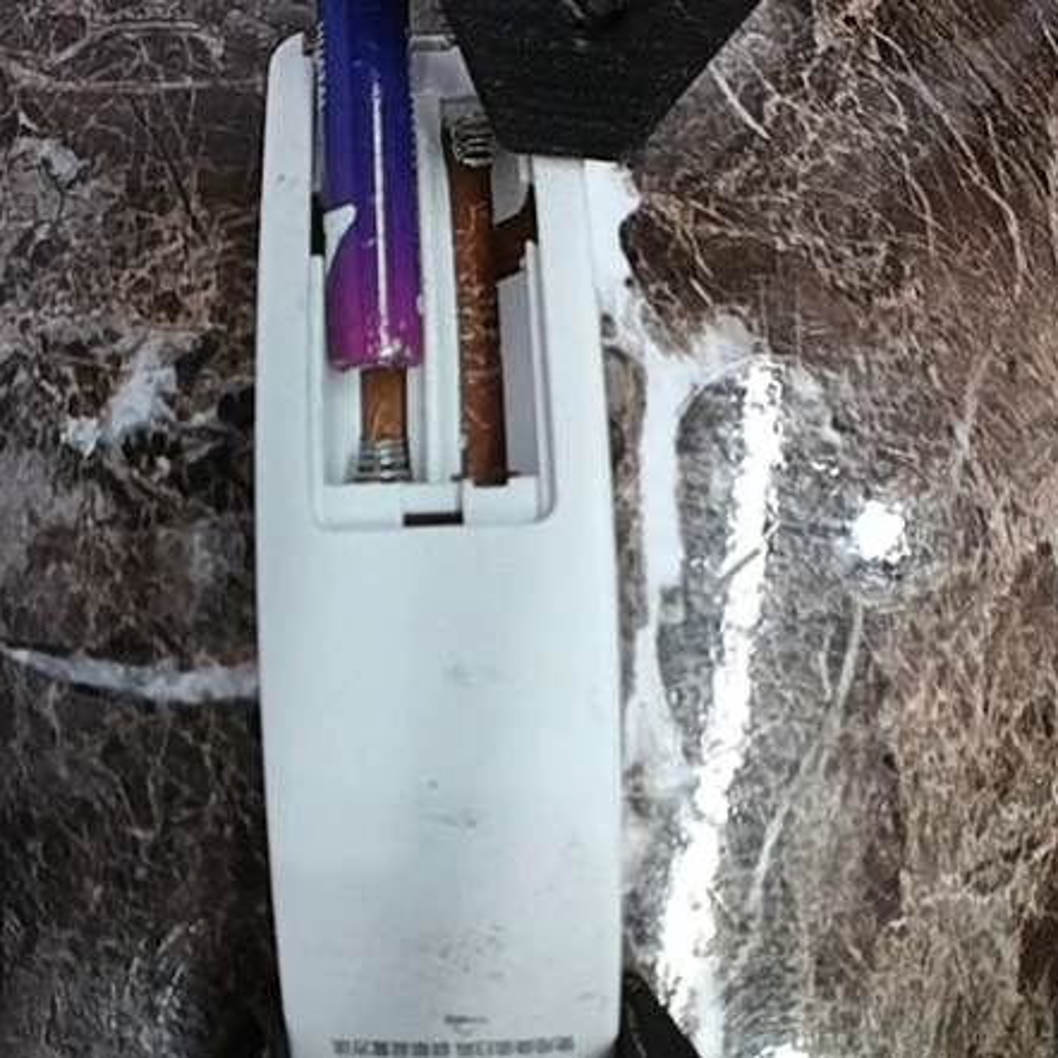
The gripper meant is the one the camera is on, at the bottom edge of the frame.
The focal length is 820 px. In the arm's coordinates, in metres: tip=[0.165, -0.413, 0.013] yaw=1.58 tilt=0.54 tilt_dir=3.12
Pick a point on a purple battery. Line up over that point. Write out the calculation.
Purple battery: pixel (365, 34)
Going straight down, the gripper lands at: (456, 1012)
Error right in the picture ≈ -0.008 m
Error up in the picture ≈ 0.111 m
Picture right, in the arm's axes = (cos(yaw), sin(yaw)) = (cos(1.58), sin(1.58)) = (-0.009, 1.000)
Picture up, in the arm's axes = (-sin(yaw), cos(yaw)) = (-1.000, -0.009)
Move = error right × picture right + error up × picture up = -0.008 × (-0.009, 1.000) + 0.111 × (-1.000, -0.009) = (-0.111, -0.009) m
New position = tip + move = (0.165, -0.413) + (-0.111, -0.009) = (0.054, -0.422) m
Distance to move = √((-0.111)² + (-0.009)²) = 0.111 m
Already lined up (within 0.02 m)? 0.111 ≥ 0.02, so no
